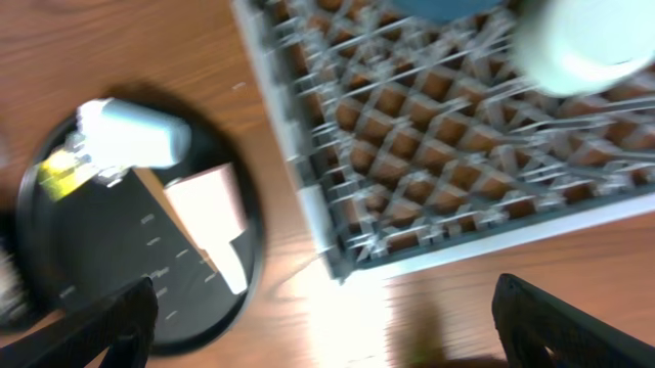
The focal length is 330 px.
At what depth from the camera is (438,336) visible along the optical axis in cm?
41.8

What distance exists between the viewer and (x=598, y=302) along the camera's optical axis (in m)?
0.383

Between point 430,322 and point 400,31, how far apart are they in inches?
13.91

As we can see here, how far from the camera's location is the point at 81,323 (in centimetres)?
6.9

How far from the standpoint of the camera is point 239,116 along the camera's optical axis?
1.388 ft

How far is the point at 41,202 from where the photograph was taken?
0.477 metres

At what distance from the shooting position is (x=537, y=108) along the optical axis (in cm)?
35.5

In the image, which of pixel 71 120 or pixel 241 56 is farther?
pixel 71 120

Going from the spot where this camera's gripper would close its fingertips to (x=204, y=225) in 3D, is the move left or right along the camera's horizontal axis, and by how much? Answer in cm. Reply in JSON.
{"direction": "left", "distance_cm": 14.3}

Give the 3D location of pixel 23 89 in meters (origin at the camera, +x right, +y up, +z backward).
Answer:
(-0.428, 0.132, -0.467)

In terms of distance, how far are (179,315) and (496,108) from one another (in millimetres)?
491

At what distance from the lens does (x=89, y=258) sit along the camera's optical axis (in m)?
0.481

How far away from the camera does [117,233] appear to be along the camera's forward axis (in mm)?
469

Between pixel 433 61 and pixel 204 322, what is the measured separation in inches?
17.75

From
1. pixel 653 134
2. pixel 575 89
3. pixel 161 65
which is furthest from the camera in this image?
pixel 161 65

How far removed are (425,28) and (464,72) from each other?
0.064 metres

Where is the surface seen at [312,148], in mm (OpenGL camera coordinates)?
(-14, 39, -386)

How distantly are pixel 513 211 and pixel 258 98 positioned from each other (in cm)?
33.2

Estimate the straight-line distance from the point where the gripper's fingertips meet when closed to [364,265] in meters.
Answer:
0.317

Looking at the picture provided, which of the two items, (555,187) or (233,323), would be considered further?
(233,323)

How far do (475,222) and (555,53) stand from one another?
0.622ft

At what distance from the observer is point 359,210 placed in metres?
0.404

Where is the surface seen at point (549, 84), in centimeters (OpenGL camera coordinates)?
(21.3, 9.3, -31.2)

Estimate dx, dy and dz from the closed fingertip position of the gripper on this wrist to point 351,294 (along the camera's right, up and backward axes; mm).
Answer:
(35, -111, -335)

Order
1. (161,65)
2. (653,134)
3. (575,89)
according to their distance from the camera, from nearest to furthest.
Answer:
(575,89)
(653,134)
(161,65)

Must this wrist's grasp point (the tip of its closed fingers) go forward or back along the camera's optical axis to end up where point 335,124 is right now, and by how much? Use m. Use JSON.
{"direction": "forward", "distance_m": 0.299}

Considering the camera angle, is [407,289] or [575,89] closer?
[575,89]
